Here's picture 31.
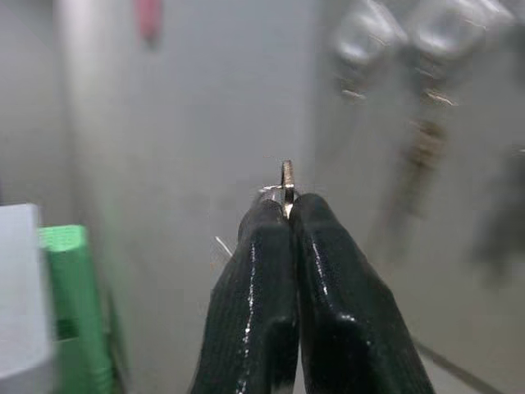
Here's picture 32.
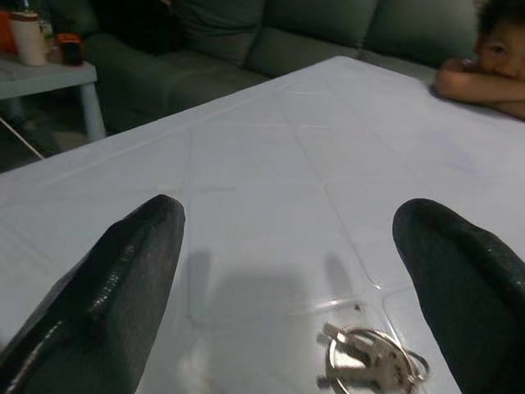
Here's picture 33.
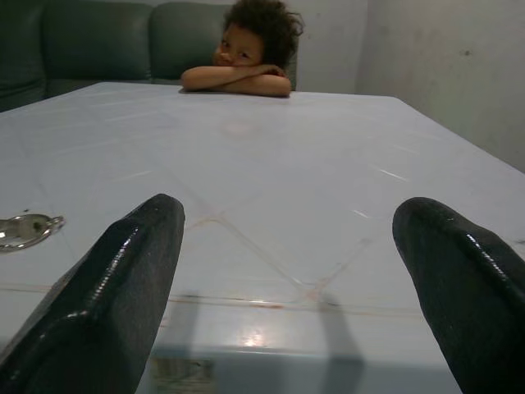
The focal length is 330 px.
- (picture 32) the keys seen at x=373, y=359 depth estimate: 17.3 centimetres
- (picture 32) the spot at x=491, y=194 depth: 34.8 centimetres
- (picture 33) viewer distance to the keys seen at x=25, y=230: 25.1 centimetres
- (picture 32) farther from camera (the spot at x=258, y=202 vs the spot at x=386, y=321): The spot at x=258, y=202
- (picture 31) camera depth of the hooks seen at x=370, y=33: 22.0 centimetres
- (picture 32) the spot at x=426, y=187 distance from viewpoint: 33.4 centimetres
